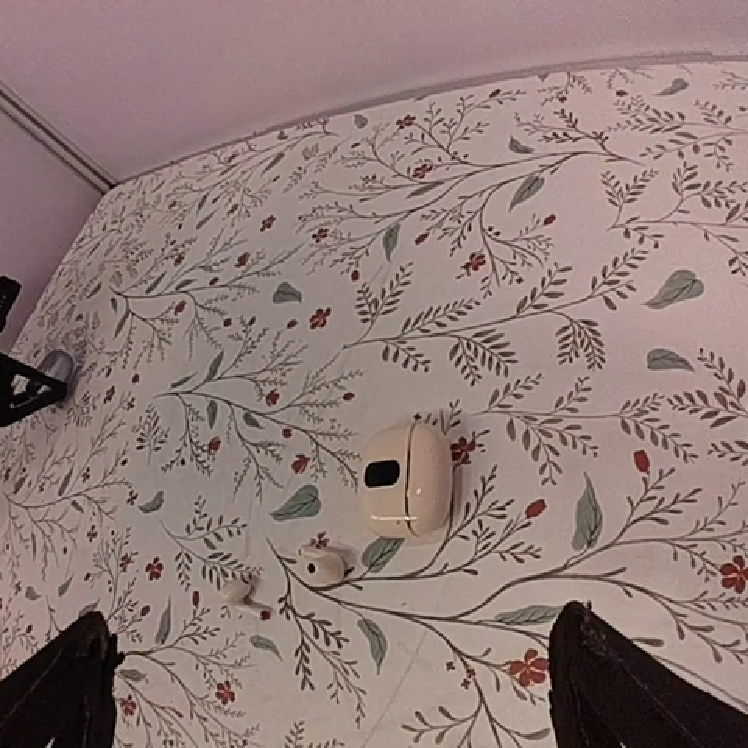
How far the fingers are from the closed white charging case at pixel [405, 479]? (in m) Something like 0.140 m.
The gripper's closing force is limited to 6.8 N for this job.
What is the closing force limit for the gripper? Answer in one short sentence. The closing force limit is 6.8 N.
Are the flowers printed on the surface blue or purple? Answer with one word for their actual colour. Red
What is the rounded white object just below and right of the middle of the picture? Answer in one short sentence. It is a charging case for wireless earbuds.
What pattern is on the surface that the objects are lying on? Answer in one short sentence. It has a printed pattern of leafy branches with small red flowers.
